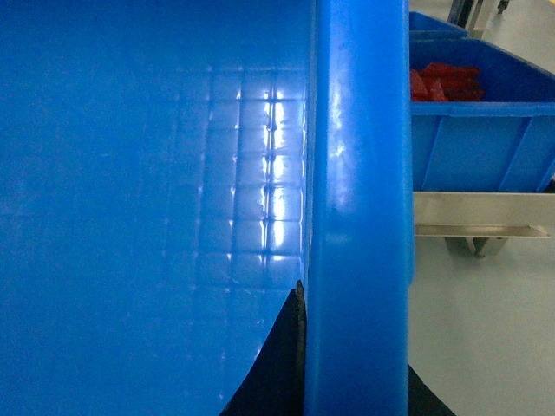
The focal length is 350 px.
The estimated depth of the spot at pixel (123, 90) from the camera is 24.1 centimeters.
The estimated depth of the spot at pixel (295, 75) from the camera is 23.2 centimeters.
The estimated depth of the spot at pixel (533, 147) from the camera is 56.5 centimeters.
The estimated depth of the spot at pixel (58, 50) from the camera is 24.9 centimeters.
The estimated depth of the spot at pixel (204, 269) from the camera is 21.5 centimeters.
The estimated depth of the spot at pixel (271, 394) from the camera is 6.2 centimeters.
